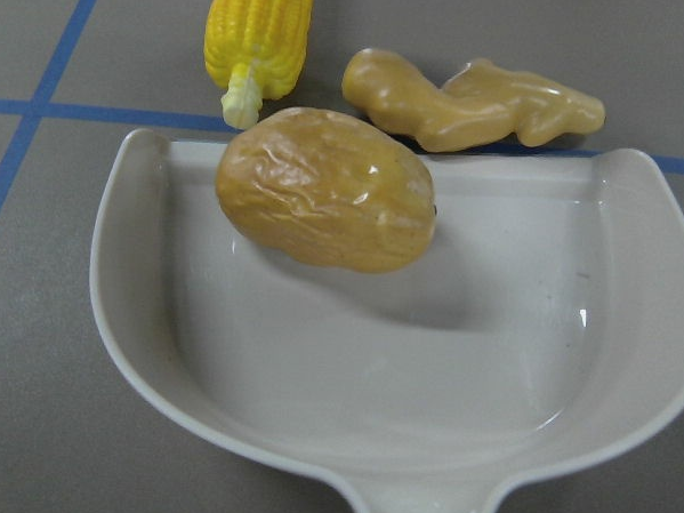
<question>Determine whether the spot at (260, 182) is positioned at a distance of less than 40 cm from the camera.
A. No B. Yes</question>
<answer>B.</answer>
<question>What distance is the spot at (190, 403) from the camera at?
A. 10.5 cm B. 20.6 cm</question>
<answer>B.</answer>
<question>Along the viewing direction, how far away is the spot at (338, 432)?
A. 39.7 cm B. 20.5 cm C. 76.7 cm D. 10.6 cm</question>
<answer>B.</answer>
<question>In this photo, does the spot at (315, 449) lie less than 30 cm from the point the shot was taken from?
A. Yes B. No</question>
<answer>A.</answer>
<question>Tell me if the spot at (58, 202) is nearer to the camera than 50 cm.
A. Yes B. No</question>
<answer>A.</answer>
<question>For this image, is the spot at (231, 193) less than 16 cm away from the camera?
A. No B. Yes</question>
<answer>A.</answer>
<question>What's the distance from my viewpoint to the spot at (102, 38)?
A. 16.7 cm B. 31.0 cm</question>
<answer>B.</answer>
